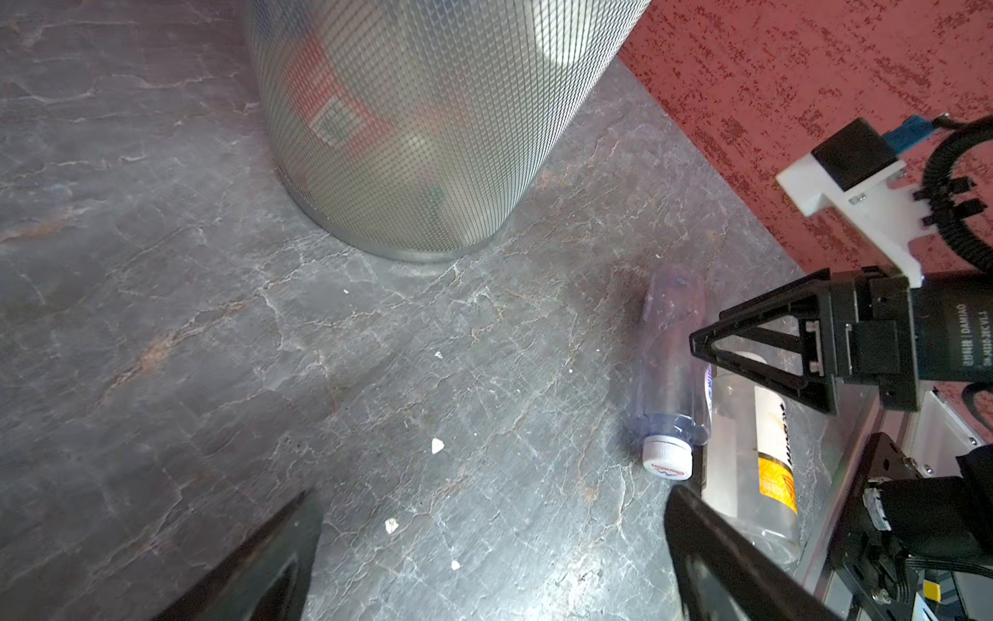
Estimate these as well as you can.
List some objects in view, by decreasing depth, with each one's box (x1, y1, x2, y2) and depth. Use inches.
- clear plastic bottle: [629, 264, 710, 480]; 10.3 in
- clear plastic bottle: [702, 369, 801, 565]; 9.8 in
- silver mesh trash bin: [246, 0, 649, 261]; 7.5 in

